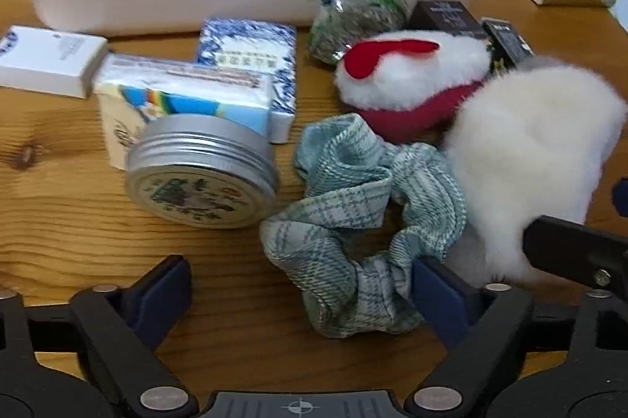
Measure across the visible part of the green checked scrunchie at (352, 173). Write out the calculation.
Actual size ≈ 6.9 cm
Opposite edges: (316, 328), (399, 146)
Apparent size = √((399 - 316)² + (328 - 146)²) = 200 px
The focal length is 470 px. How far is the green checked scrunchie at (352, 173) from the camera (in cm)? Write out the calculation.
Distance from the camera = focal length × actual size / apparent size = 470 × 6.9 / 200 = 16.2 cm
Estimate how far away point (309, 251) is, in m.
0.143
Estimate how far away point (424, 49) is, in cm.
18.1
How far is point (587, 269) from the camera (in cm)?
11.9
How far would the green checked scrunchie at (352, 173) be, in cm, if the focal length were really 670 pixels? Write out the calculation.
Distance from the camera = focal length × actual size / apparent size = 670 × 6.9 / 200 = 23.1 cm
